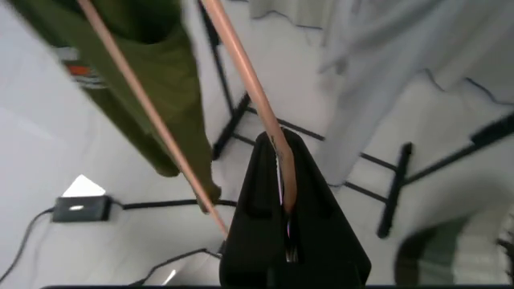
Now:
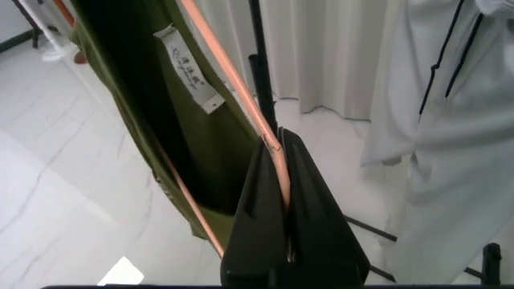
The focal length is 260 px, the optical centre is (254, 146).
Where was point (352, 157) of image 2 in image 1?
[302, 67]
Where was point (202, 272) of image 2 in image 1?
[157, 181]
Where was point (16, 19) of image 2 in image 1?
out of view
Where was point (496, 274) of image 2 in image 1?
[404, 167]
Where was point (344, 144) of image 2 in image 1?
[294, 54]
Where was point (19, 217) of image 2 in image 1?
out of view
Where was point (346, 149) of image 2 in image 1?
[296, 59]
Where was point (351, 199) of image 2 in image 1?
[297, 108]
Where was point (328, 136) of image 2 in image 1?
[279, 45]
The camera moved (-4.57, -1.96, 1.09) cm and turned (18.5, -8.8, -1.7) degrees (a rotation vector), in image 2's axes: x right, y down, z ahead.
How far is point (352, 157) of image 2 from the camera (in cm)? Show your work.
Match in image 1: (302, 67)
Lens distortion: small
With the camera's turn undone = (302, 67) rotated by (-18.5, 8.8, 1.7) degrees = (343, 154)
Shift in x = 343 - 352 = -9 px, too small to triangulate
Depth ≈ 128.6 cm
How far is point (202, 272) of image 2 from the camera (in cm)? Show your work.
Match in image 1: (157, 181)
Lens distortion: small
With the camera's turn undone = (157, 181) rotated by (-18.5, 8.8, 1.7) degrees = (191, 267)
Shift in x = 191 - 202 = -11 px
Pixels from centre = 191 - 254 = -63 px
Depth = (focal length * move right - pixels from centre * move ahead) / shift = (260 * (-4.57) - (-63) * 1.09) / (-11) = (-1188.2 - (-68.67)) / (-11) = -1119.53 / (-11) = 101.8 cm
